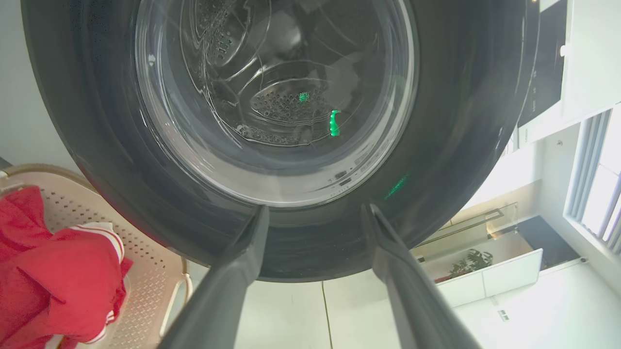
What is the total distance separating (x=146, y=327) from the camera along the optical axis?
0.37 m

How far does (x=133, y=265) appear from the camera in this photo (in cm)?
38.2

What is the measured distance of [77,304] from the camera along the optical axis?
27.7cm

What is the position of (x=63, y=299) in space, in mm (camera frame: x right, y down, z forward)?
(-296, 132, 265)

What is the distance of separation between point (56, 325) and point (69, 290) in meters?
0.04

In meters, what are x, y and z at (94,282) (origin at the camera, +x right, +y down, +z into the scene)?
(-0.292, 0.127, 0.306)

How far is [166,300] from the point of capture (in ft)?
1.27

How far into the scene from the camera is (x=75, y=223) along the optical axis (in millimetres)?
329

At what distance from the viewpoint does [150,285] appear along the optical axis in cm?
39.4

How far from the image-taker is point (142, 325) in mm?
372

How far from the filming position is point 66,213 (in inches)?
12.64
